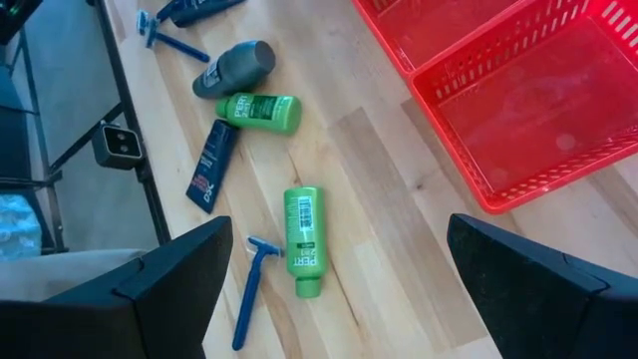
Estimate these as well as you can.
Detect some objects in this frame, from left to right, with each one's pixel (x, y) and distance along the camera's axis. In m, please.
blue razor: [147, 26], 0.444 m
dark gray bottle: [243, 67], 0.328 m
blue razor: [263, 247], 0.322 m
green bottle: [278, 114], 0.316 m
green bottle: [306, 252], 0.286 m
red plastic basket: [411, 32], 0.296 m
red plastic basket: [540, 98], 0.246 m

